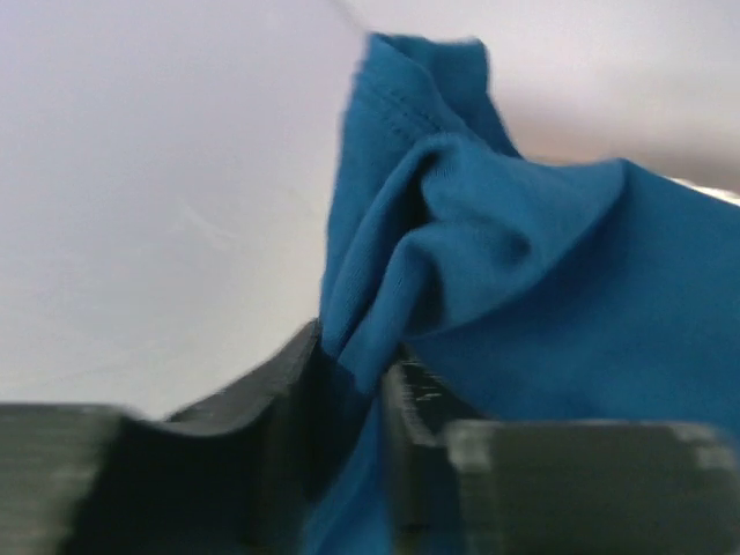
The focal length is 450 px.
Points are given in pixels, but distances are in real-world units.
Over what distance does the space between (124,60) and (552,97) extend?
0.725 ft

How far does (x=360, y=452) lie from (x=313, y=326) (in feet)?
0.131

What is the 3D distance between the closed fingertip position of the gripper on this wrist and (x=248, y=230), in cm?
15.5

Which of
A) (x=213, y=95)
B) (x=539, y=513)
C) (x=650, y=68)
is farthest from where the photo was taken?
(x=213, y=95)

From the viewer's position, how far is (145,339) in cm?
25.8

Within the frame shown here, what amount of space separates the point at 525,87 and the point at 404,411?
0.236m

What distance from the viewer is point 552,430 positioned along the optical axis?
0.033 metres

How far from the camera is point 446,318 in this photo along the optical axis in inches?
5.61

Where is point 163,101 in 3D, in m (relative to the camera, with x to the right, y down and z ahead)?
(-0.101, -0.088, 0.221)

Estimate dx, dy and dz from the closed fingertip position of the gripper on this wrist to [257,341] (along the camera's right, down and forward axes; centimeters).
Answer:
(-7.1, 2.5, 16.6)

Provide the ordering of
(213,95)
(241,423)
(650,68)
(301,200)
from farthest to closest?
1. (301,200)
2. (213,95)
3. (650,68)
4. (241,423)

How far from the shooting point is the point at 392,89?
131mm

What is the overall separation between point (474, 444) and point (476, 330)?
0.140 metres

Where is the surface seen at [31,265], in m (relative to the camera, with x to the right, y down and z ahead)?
(-0.155, -0.007, 0.207)

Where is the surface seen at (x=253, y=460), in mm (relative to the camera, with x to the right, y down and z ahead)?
(-17, 27, 68)

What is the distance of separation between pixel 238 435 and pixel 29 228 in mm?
199

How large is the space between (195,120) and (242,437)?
21.4 cm

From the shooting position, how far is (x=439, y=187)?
0.134 m

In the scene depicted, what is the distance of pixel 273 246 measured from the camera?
29.7 cm

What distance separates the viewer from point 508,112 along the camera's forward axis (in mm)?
296

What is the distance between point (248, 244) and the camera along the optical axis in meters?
0.283

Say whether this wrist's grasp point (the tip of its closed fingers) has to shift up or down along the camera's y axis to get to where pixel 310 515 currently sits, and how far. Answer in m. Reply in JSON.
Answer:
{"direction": "down", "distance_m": 0.047}

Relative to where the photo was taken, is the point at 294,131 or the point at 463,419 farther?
the point at 294,131

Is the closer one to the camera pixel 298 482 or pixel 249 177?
pixel 298 482

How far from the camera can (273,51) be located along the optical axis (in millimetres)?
250

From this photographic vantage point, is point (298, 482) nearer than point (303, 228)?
Yes

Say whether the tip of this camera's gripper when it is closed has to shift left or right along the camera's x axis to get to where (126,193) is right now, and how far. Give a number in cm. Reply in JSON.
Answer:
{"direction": "left", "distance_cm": 11.5}
